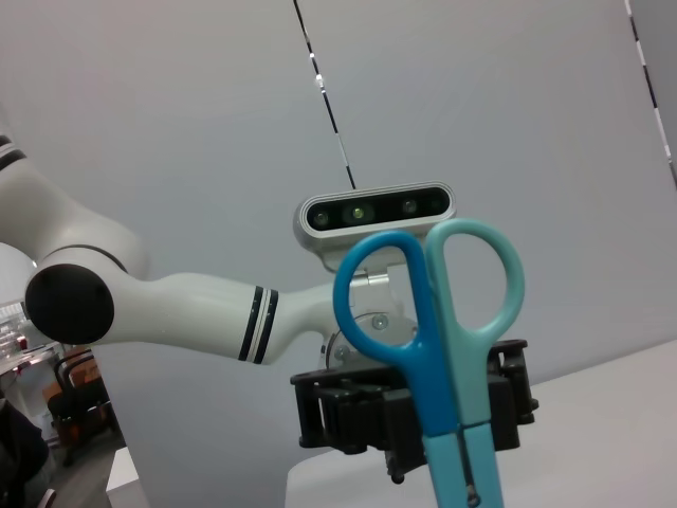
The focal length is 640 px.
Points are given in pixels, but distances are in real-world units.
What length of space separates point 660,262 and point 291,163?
0.505 m

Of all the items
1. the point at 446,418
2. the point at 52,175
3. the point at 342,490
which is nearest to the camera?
the point at 446,418

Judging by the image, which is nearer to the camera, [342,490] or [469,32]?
[342,490]

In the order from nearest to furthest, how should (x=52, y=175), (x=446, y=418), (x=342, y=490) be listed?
(x=446, y=418) → (x=342, y=490) → (x=52, y=175)

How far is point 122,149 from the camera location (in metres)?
0.825

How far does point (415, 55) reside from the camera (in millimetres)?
827

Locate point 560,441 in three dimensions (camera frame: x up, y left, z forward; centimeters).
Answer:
(-19.5, -22.5, 67.8)

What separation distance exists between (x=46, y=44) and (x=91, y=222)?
0.385 m

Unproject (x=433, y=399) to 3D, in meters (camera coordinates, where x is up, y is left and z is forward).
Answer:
(-0.065, -0.039, 0.289)

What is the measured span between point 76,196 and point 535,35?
623 millimetres

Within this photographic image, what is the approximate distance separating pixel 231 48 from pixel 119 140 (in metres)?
0.185

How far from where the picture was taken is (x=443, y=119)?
835 mm

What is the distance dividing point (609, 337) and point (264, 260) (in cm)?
47.2

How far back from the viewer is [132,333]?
49.4 centimetres

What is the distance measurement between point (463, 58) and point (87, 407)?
3880 millimetres

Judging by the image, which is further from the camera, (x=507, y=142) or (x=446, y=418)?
(x=507, y=142)

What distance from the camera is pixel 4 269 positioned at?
13.925ft

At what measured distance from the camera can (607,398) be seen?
0.745 m

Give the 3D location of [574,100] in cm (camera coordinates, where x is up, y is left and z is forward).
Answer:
(20.1, -29.6, 83.6)

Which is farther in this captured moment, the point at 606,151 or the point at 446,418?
the point at 606,151

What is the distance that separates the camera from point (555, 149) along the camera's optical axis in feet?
2.759

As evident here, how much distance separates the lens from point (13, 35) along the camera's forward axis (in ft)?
2.642

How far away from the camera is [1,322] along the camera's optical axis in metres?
4.153
